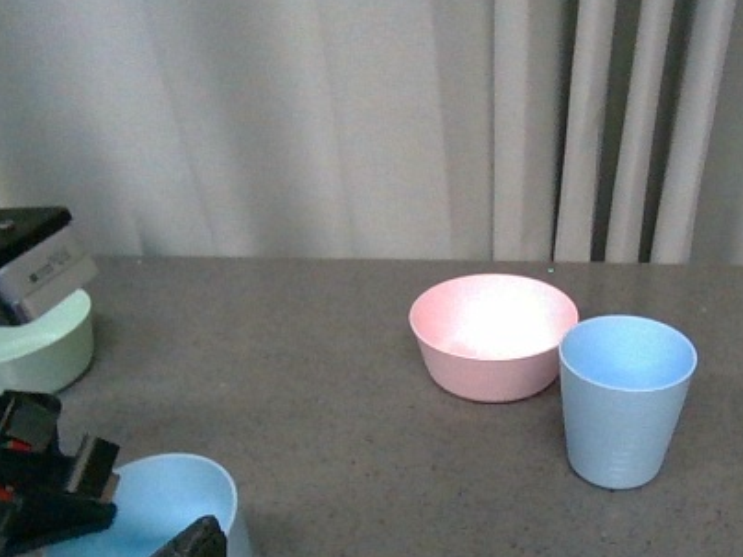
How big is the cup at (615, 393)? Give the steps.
True size ≈ 10.3 cm
Edges: (586, 479), (641, 317)
Size in pixels = √((641 - 586)² + (479 - 317)²) = 171 px
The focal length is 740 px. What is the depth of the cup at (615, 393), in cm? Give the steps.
Depth = focal length × true size / size in pixels = 740 × 10.3 / 171 = 44.6 cm
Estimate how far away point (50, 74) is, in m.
0.645
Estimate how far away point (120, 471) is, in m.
0.312
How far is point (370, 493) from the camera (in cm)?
44.0
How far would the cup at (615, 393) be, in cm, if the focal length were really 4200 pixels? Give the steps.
Depth = focal length × true size / size in pixels = 4200 × 10.3 / 171 = 253.0 cm
